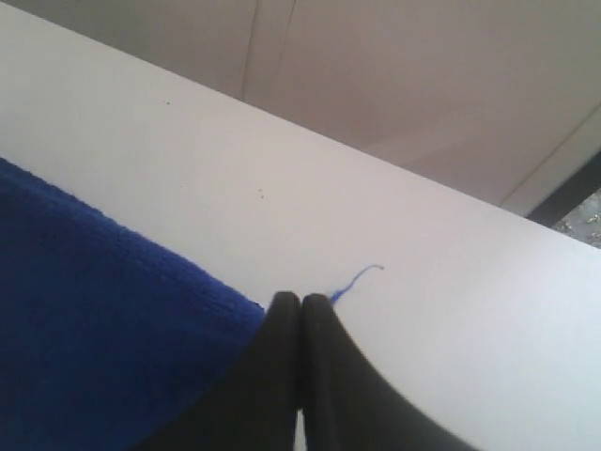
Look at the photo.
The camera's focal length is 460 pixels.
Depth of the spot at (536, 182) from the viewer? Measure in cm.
Looks like 84.4 cm.
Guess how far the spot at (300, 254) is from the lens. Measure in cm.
About 34.7 cm.
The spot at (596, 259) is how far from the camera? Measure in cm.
I'd estimate 40.9 cm.
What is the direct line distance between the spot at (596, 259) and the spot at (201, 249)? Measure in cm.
34.0 cm or so.
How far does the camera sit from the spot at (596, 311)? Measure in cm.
About 37.5 cm from the camera.
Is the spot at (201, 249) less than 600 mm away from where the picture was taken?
yes
